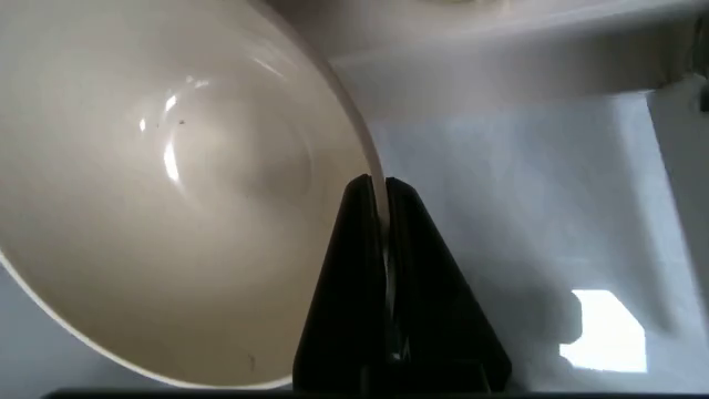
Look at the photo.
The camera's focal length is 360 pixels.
Prompt: Determine whether the point at (668, 47) or the point at (635, 255) is closer to the camera.
Response: The point at (668, 47)

Prompt: I'd like the distance from the camera to the point at (531, 284). No need to be exact.
Response: Approx. 62 cm

Prompt: Q: distance between the point at (531, 284) and the point at (639, 125)? No need to be exact.
Response: Approx. 30 cm

Prompt: Camera distance of the point at (542, 295)? No need to be exact.
Response: Approx. 61 cm

Prompt: What distance separates the point at (653, 131) from the camera? No need to be exact.
Response: Approx. 54 cm

Prompt: Depth reading at the point at (639, 125)? No need to be exact.
Response: Approx. 54 cm

